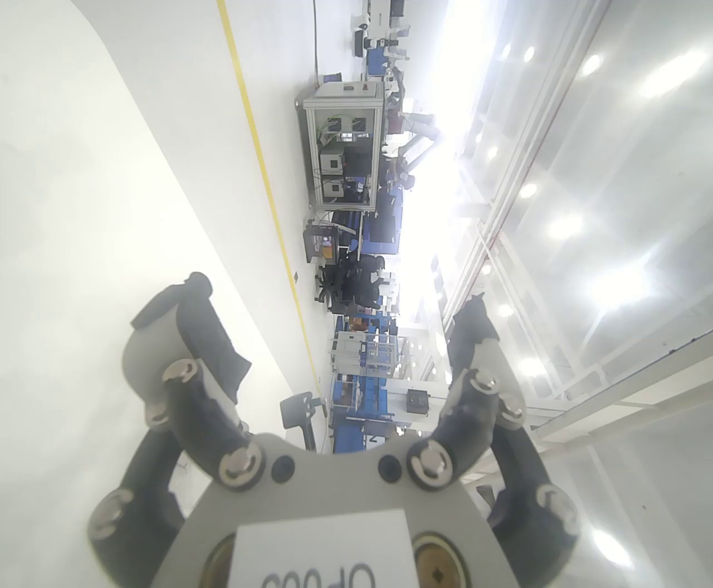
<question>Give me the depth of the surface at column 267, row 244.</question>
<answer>7.1 feet</answer>
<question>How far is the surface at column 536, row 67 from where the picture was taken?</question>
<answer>14.6 feet</answer>
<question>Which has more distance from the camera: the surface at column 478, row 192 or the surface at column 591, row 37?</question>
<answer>The surface at column 478, row 192</answer>
